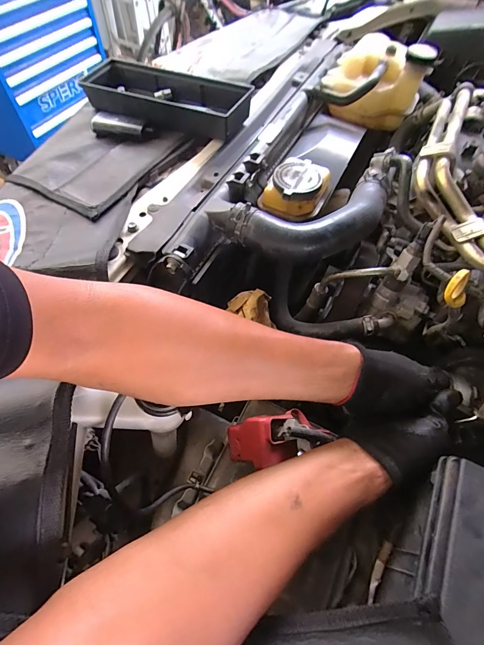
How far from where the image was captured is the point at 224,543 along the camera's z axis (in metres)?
0.24

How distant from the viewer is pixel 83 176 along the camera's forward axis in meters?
0.48

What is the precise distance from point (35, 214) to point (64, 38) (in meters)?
1.78

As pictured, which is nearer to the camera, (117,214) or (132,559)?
(132,559)

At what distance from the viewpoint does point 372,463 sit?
32.0cm

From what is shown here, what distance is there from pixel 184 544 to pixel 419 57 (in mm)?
739

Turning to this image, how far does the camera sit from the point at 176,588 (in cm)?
21.6

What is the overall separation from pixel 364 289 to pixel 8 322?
0.42 meters

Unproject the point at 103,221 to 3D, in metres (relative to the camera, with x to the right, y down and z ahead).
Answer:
(-0.181, -0.132, 0.432)

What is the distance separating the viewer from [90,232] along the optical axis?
418 mm

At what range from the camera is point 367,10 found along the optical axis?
81.0 cm

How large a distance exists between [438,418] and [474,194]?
0.30m

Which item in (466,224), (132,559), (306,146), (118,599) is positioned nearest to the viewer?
(118,599)

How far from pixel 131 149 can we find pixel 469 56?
2.316 feet

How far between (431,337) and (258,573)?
1.207 feet

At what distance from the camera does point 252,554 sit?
23.9 centimetres

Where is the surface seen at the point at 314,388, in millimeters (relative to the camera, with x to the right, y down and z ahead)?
(70, 64, 316)

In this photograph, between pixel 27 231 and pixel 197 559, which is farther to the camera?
pixel 27 231

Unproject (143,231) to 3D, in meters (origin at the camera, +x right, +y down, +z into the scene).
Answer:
(-0.123, -0.114, 0.415)

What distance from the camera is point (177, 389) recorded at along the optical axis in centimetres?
26.8

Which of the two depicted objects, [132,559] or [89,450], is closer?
[132,559]

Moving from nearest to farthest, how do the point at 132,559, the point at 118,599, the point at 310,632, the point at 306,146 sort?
the point at 118,599 < the point at 132,559 < the point at 310,632 < the point at 306,146

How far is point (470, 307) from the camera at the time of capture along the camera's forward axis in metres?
0.40
